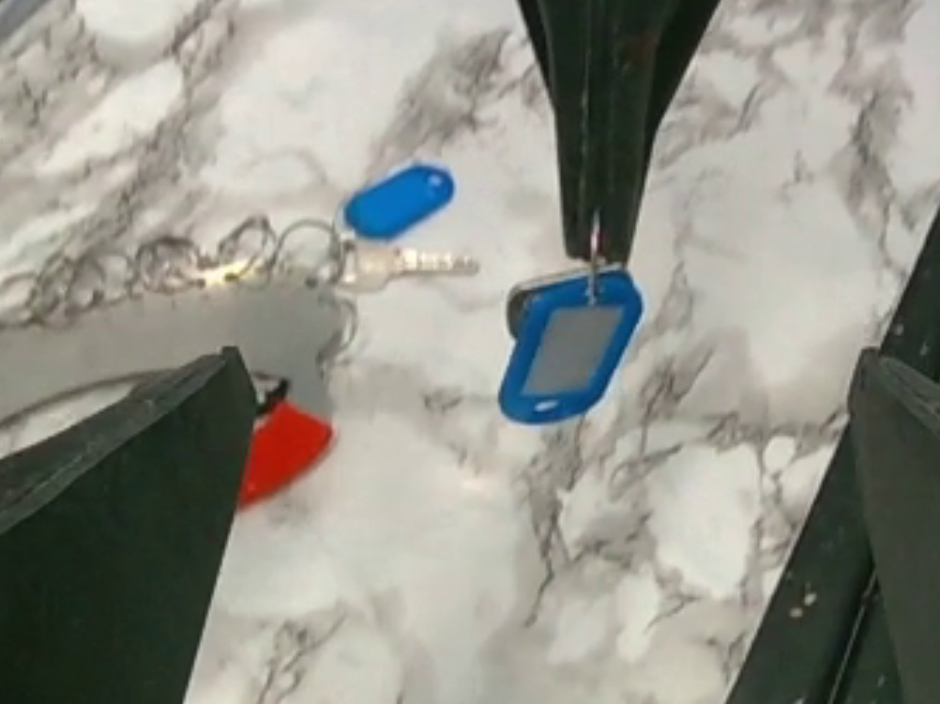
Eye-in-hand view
Input: If pixel size alone were used to judge real size, would that method overestimate or underestimate the blue tag near <423, 190> relative to the light-blue-tagged key near <578, 319>?
Output: Underestimate
Input: Under the convention that brightness falls off with distance from the lens in a depth image, which object shows up more brightly, the blue tag near <423, 190> or the light-blue-tagged key near <578, 319>?
Output: The light-blue-tagged key
Input: If this photo were rotated 90 degrees counterclockwise, would the blue tag near <423, 190> be above or below the light-blue-tagged key near <578, 319>?
Output: Below
Input: False or true: from the camera, it is false that the blue tag near <423, 190> is right of the light-blue-tagged key near <578, 319>?
Output: True
